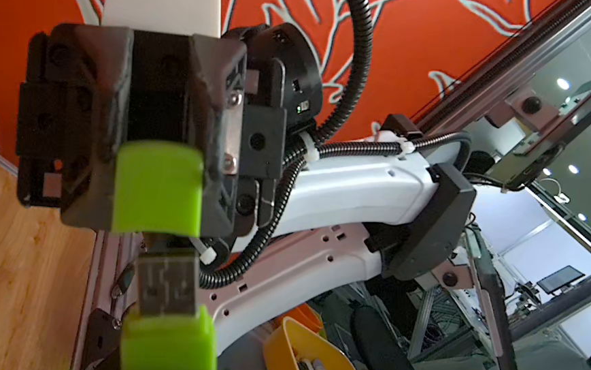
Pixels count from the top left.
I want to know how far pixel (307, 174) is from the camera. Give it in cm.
About 36 centimeters from the camera.

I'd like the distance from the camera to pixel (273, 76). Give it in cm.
Close to 20 centimeters.

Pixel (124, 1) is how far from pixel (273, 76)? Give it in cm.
The distance is about 7 centimeters.

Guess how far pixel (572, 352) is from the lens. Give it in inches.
The depth is 101 inches.

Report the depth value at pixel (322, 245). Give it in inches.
18 inches.

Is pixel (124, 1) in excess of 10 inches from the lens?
no

